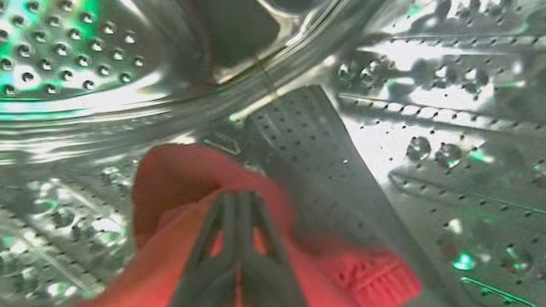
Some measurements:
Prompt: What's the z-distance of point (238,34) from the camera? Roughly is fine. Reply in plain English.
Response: The camera is 312 mm from point (238,34).

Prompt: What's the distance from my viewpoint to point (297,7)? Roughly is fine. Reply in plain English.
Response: It's 310 mm away.

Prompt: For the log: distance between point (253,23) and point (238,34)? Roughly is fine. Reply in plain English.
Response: About 14 mm.

